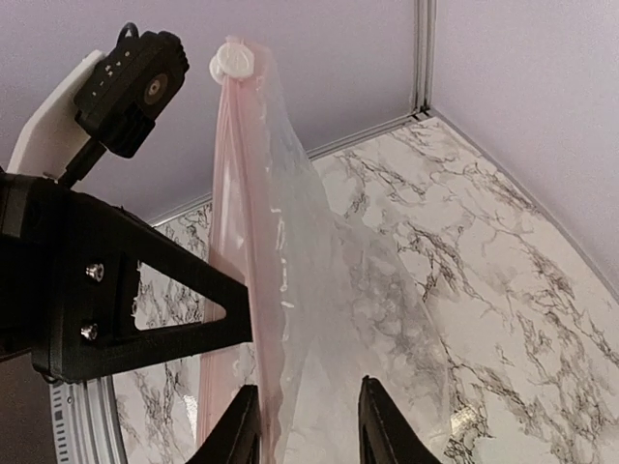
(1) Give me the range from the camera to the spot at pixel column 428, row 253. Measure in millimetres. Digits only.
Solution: 439
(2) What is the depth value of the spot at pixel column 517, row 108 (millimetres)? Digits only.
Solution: 442
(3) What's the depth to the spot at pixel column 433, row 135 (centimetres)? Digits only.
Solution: 58.6
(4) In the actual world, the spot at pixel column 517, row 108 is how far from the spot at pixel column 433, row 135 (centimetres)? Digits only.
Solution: 17.7
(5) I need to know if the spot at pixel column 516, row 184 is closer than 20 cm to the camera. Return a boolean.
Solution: False
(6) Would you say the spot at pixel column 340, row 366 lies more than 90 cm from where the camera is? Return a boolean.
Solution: False
